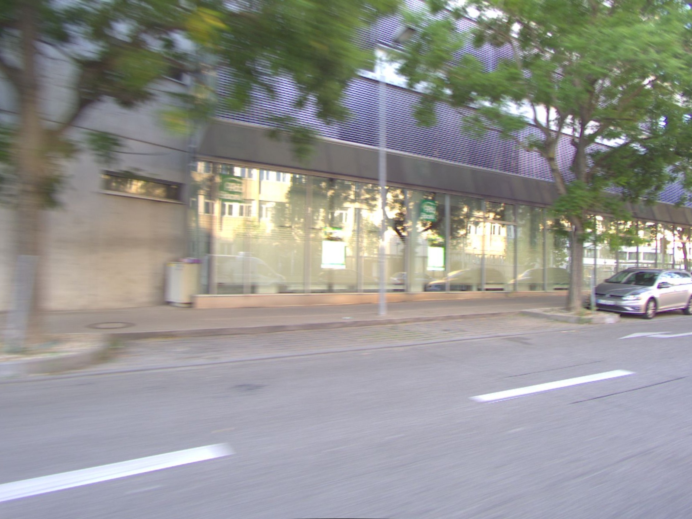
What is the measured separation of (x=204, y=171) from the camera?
11.3 metres

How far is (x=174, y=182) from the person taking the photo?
11.9 m

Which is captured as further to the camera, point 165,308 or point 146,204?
point 146,204

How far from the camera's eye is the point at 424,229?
18928 millimetres

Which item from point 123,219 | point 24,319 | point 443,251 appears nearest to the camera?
point 24,319

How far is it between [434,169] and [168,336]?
9.24 meters

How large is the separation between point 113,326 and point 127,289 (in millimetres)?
3066

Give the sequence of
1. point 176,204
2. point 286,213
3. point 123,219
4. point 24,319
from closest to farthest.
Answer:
point 24,319 < point 123,219 < point 176,204 < point 286,213

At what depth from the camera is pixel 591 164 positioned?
13.0 m

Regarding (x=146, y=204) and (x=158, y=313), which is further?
(x=146, y=204)

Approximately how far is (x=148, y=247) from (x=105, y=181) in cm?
329

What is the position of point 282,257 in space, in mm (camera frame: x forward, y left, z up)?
(12330, 1849, 71)

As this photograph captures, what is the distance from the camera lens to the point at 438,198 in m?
16.4

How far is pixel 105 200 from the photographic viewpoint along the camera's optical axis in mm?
10367

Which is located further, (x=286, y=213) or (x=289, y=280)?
(x=286, y=213)

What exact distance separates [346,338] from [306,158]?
3.48 meters

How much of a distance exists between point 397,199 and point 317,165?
440cm

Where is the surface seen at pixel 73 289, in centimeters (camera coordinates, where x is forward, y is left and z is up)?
(985, 632, -66)

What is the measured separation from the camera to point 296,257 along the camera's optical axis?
40.7 ft

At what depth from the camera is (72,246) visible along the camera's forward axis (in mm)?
9819

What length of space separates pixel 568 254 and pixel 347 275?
23.1 feet

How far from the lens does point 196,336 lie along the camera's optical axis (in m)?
8.11

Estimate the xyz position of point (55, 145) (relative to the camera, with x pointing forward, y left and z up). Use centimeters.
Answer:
(611, 418, 156)
